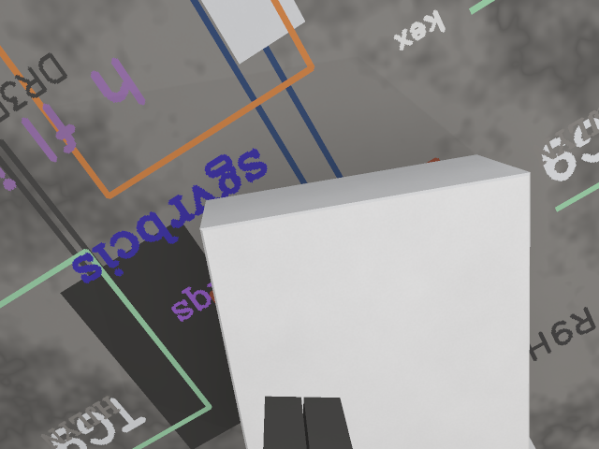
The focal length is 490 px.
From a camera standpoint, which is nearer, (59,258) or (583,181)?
(59,258)

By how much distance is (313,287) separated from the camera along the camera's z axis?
179mm

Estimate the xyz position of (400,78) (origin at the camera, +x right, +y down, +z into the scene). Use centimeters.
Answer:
(4.1, -5.9, 20.2)

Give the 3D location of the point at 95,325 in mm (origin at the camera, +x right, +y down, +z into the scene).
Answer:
(-92, 46, 217)

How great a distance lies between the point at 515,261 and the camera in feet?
0.61

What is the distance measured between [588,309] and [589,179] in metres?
0.07

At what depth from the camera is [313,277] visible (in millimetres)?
178

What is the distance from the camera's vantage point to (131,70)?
7.39 inches

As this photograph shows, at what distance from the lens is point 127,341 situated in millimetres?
221

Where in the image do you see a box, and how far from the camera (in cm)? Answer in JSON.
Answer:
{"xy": [382, 301], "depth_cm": 18.4}

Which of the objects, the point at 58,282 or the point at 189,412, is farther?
the point at 189,412

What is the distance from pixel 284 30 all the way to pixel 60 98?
0.09 meters

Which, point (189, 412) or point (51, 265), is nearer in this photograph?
point (51, 265)

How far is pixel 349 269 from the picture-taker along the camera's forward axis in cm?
17.9

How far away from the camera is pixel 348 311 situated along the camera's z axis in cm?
18.4

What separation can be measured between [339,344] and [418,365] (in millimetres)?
33

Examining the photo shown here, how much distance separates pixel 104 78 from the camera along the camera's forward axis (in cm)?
18.7

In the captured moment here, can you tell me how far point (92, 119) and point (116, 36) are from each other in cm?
3.3
